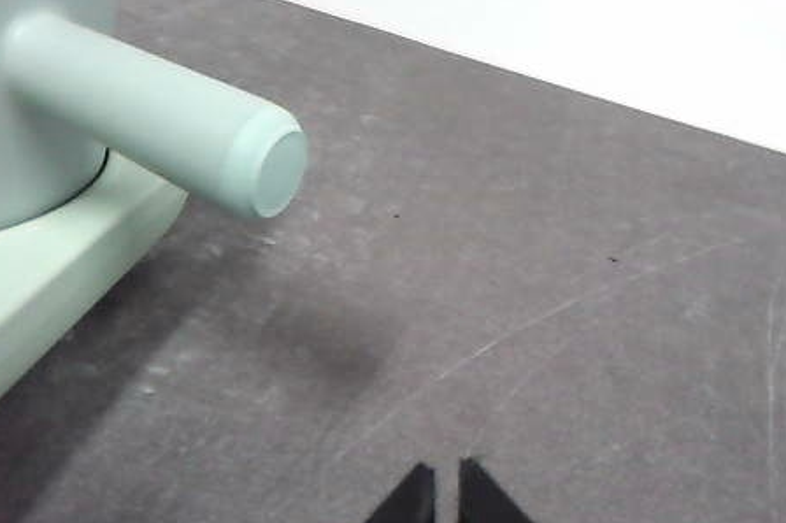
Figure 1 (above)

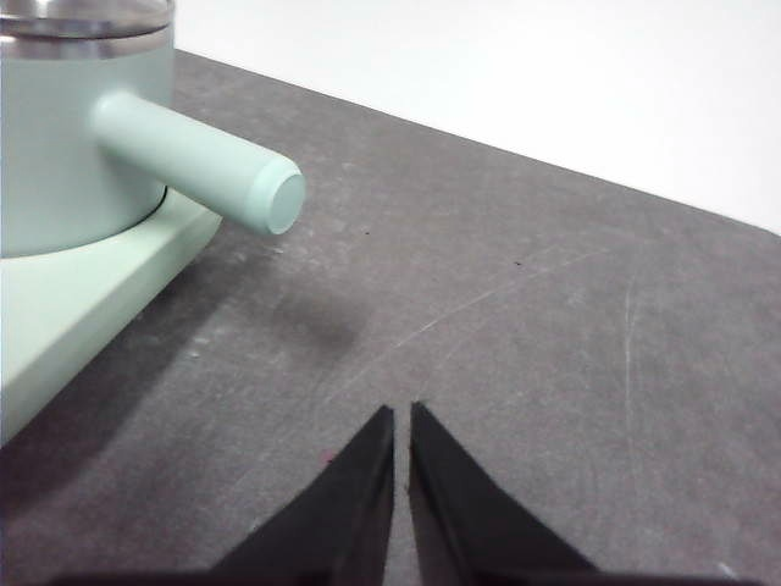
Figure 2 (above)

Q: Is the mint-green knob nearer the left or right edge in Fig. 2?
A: left
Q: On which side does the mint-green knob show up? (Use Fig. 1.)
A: left
